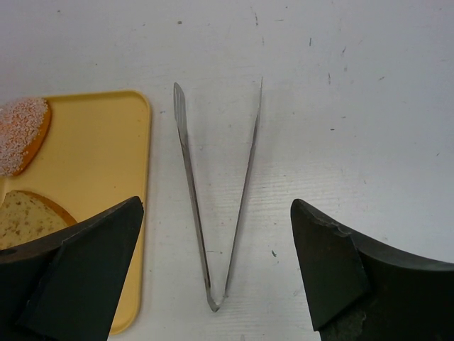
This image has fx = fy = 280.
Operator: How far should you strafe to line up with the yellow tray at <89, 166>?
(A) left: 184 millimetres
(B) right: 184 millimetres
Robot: (A)
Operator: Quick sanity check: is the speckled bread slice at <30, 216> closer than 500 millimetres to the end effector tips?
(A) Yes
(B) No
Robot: (A)
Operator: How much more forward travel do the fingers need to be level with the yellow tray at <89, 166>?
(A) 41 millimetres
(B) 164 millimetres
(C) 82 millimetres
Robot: (B)
